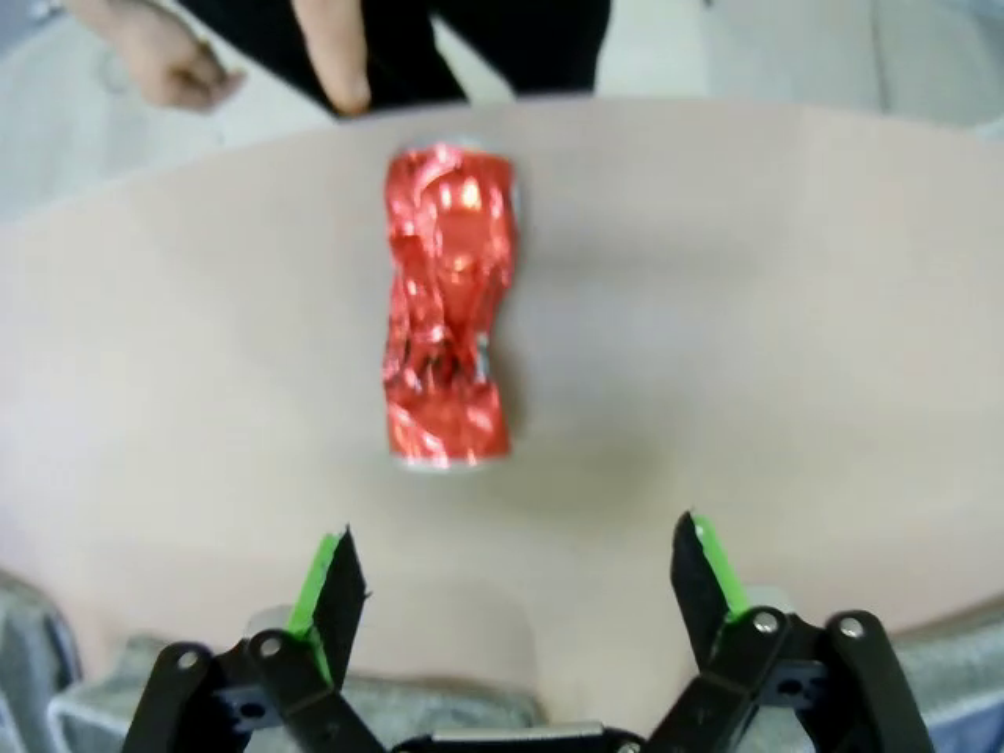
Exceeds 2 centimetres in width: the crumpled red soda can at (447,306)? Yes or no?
yes
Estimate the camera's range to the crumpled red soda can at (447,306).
21.7 centimetres
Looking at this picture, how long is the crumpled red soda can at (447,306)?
12.2 centimetres
